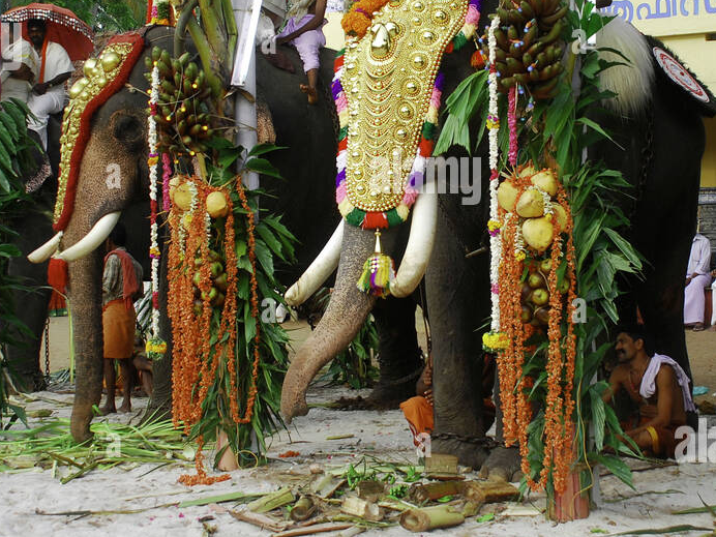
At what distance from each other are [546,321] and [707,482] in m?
1.34

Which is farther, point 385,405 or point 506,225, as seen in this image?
point 385,405

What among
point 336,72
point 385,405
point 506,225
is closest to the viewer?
point 506,225

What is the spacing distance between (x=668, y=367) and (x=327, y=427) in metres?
2.25

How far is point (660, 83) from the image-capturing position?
6089mm

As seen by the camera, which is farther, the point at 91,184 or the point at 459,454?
the point at 91,184

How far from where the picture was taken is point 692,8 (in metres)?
15.9

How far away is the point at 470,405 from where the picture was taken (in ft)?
16.8

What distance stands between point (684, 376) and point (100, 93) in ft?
12.1

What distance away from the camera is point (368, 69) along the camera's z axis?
16.2ft

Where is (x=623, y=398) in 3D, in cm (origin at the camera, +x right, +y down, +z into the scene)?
(154, 76, 622)

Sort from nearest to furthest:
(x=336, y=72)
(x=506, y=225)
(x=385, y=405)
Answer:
(x=506, y=225) < (x=336, y=72) < (x=385, y=405)

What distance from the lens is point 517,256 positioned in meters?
4.32

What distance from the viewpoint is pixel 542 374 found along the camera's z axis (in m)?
4.47

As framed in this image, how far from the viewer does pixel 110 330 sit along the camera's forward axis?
7.49 metres

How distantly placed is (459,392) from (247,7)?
232 centimetres

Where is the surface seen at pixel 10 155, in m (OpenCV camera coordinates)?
(-2.20, -0.72, 7.01)

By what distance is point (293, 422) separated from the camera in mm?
7132

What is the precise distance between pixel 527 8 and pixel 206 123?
6.19 ft

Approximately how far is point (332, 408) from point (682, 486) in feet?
10.7

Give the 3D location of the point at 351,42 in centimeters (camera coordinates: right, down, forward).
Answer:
(-3, -106, 505)

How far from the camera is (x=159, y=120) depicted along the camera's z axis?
17.8 ft

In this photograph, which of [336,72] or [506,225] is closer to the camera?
[506,225]
